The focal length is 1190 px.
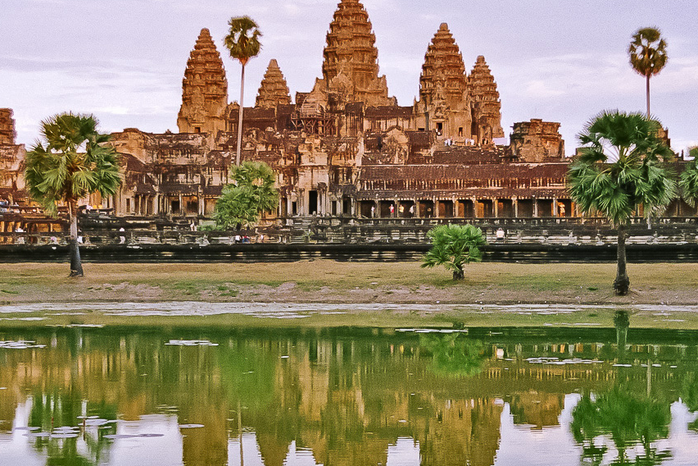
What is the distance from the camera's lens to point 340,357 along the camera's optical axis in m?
25.0

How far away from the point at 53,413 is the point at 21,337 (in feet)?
41.3

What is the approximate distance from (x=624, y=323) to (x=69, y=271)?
2801 centimetres

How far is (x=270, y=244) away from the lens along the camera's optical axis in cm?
5876

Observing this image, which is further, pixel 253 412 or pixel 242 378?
pixel 242 378

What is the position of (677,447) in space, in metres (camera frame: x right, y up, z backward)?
(4.07, -2.65, -14.57)

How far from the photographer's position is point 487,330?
104 ft

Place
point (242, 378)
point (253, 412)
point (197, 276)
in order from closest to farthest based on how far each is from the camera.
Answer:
point (253, 412)
point (242, 378)
point (197, 276)

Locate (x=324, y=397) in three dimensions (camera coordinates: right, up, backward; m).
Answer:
(-0.40, -2.65, -19.10)

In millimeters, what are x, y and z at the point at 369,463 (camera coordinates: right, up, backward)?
(233, -2667, -13708)

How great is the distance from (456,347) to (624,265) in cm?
1697

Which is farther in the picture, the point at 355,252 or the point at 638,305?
the point at 355,252

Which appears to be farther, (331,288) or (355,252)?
(355,252)

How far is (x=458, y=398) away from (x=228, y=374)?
15.6 feet

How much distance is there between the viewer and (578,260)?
5401 centimetres

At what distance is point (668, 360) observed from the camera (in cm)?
2387

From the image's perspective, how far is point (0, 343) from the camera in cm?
2764

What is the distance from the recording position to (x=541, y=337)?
1153 inches

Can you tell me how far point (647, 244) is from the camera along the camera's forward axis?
5516cm

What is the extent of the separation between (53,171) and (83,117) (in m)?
2.65

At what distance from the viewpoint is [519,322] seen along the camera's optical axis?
3437cm

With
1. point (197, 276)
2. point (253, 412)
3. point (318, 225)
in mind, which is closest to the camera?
point (253, 412)

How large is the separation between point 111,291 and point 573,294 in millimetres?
17782
